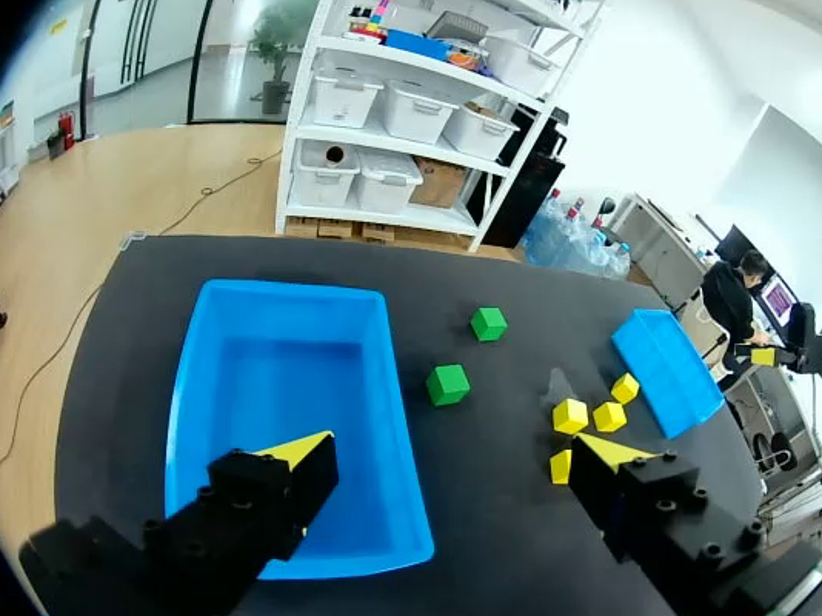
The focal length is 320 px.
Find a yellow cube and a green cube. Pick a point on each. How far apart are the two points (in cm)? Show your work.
Yellow cube: at (571, 411), depth ~ 34.5 cm
Green cube: at (448, 385), depth ~ 31.2 cm
Difference in the image plane ~ 14.7 cm
Depth difference = 34.5 - 31.2 = 3.3 cm
Straight-line distance = sqrt(difference in the image plane**2 + depth difference**2) = sqrt(14.7**2 + 3.3**2) = 15.1 cm
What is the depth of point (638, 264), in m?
2.854
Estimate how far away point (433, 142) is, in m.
1.354
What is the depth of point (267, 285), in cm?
25.3
